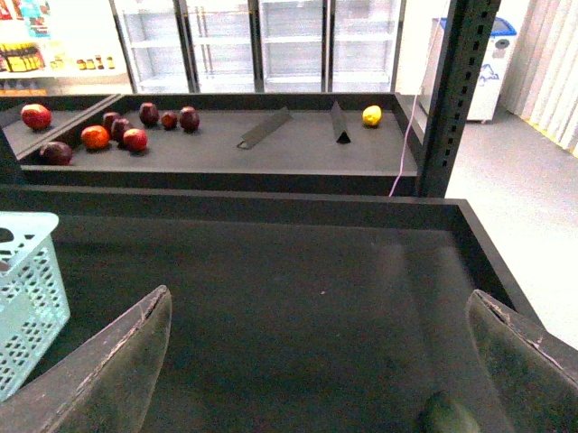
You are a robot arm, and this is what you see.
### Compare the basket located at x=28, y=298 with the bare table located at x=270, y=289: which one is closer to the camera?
The basket

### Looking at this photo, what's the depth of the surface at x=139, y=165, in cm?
Roughly 111.5 cm

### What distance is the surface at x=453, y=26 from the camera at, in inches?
Roughly 24.3 in

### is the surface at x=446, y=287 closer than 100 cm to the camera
Yes

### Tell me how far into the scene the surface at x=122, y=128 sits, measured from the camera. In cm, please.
Roughly 125.0 cm

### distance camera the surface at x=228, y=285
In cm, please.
Roughly 67.4 cm

